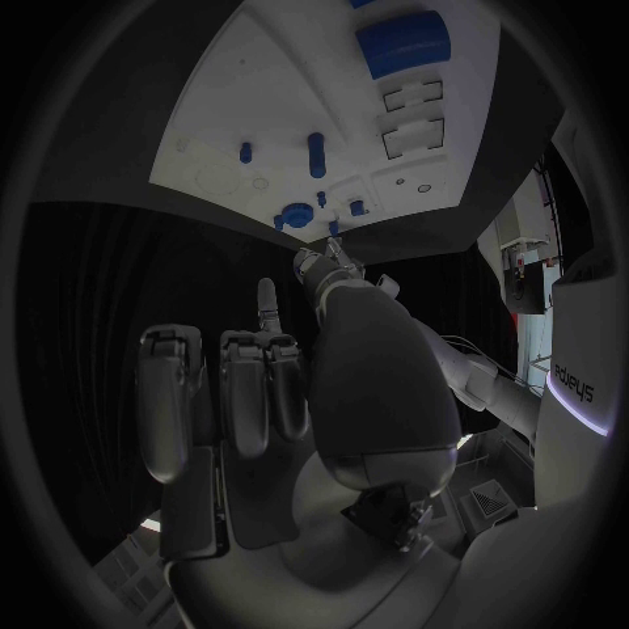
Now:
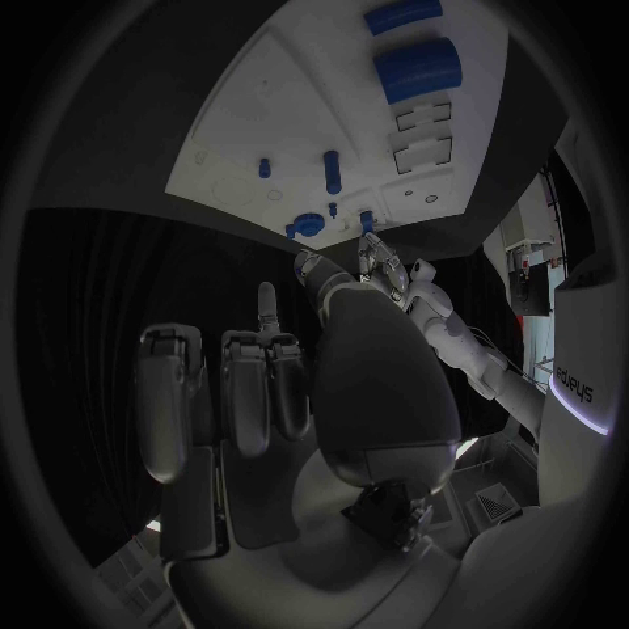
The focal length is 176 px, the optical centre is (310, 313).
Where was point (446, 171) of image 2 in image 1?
[439, 157]
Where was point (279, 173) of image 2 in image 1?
[262, 159]
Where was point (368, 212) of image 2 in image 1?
[359, 202]
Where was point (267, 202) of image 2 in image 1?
[253, 191]
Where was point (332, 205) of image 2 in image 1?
[320, 194]
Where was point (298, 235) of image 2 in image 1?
[286, 226]
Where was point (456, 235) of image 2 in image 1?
[450, 229]
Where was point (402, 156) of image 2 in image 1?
[392, 140]
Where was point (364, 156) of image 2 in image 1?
[352, 140]
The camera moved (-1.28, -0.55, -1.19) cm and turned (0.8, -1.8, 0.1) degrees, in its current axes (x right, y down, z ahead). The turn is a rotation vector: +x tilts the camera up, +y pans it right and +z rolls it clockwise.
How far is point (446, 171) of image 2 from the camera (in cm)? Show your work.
Same point in image 1: (439, 157)
Lens distortion: too large to triangulate
Estimated depth ~ 17.8 cm
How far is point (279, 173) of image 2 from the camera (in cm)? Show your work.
Same point in image 1: (262, 159)
Lens distortion: too large to triangulate
Estimated depth ~ 18.8 cm
